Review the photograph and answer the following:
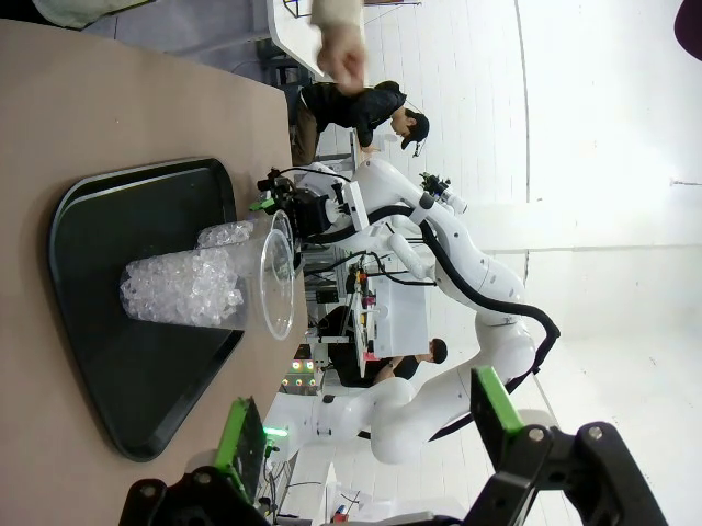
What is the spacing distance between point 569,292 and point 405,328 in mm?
2377

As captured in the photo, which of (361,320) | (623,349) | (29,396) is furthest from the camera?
(623,349)

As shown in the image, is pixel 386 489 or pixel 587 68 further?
pixel 587 68

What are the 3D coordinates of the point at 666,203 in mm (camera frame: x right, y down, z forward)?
(3415, -914, 3427)

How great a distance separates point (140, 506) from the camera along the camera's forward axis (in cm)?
7.9

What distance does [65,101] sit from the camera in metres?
0.226

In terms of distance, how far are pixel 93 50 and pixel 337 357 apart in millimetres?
2960

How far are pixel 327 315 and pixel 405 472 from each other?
1.455 meters

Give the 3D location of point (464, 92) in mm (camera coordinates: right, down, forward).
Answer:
(1027, -1915, 3525)

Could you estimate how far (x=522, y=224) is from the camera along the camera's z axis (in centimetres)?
384.7

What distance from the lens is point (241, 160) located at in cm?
59.9

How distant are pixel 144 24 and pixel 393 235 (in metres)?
1.924

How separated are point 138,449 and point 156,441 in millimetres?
33

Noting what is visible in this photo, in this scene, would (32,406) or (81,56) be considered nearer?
(32,406)

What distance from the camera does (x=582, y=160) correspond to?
3.508 m

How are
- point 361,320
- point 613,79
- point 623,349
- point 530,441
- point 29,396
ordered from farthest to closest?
point 623,349 → point 613,79 → point 361,320 → point 29,396 → point 530,441

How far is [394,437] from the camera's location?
81.8 centimetres

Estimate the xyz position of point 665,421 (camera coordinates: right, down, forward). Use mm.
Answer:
(2652, 1192, 2572)

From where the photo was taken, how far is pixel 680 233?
11.463 feet

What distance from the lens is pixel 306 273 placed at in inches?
102.55

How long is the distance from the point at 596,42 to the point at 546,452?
464.5 cm

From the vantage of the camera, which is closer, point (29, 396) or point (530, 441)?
point (530, 441)

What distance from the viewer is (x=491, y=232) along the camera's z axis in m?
3.936
